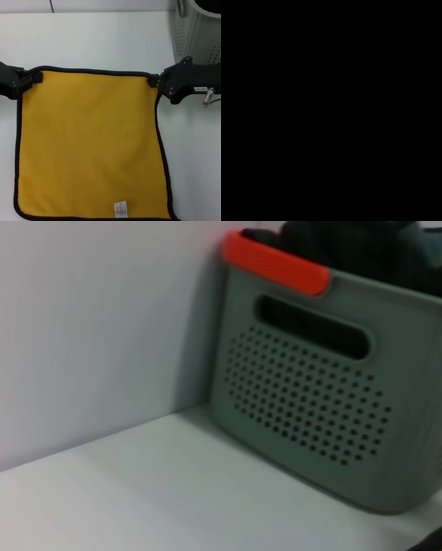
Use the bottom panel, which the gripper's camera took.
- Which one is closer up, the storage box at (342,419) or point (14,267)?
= point (14,267)
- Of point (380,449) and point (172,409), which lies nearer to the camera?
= point (380,449)
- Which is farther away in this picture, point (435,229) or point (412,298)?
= point (435,229)
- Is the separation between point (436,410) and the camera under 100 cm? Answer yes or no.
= Yes.
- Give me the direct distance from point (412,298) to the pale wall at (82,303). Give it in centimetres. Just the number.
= 25.2
